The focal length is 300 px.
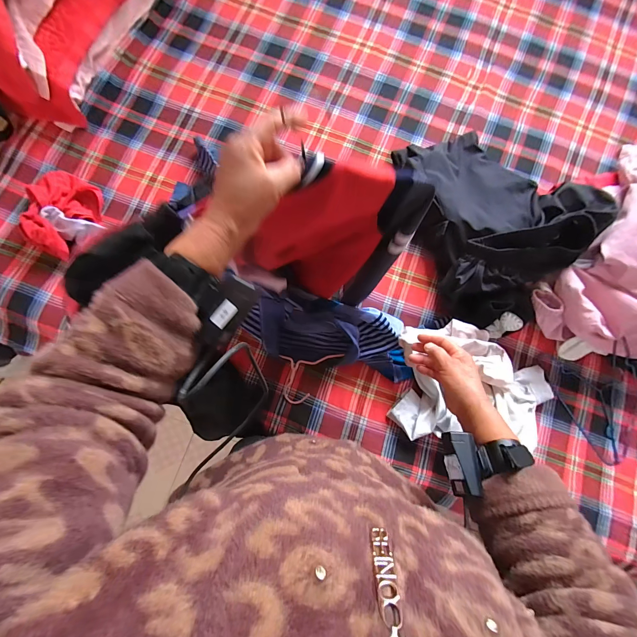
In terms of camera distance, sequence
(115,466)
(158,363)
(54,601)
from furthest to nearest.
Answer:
1. (158,363)
2. (115,466)
3. (54,601)

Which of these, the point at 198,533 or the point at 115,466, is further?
the point at 115,466

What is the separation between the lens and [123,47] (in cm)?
75.2

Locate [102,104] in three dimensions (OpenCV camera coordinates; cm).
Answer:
(-53.3, -52.9, 74.4)

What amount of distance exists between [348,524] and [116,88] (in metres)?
1.041

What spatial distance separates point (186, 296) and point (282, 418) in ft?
1.520

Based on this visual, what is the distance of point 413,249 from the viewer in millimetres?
744

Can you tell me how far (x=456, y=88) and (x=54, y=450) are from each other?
3.500 ft

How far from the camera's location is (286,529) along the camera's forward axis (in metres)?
0.182

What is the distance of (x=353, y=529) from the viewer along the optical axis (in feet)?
0.690

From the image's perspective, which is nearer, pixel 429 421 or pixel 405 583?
pixel 405 583

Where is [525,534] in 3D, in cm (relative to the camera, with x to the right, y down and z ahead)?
(20.6, 21.4, 29.9)

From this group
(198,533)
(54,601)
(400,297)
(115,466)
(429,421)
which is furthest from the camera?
(400,297)

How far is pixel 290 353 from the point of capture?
2.283 feet

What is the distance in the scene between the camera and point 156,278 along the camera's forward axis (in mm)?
260

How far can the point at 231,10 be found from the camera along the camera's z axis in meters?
0.805

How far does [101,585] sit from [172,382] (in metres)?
0.163

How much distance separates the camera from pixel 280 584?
0.155 metres

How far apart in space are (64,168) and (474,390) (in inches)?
38.10

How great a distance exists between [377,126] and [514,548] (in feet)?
2.878

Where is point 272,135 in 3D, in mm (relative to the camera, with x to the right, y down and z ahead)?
(-44, -173, 285)

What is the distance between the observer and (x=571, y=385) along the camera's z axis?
2.322 ft

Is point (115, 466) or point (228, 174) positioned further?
point (228, 174)
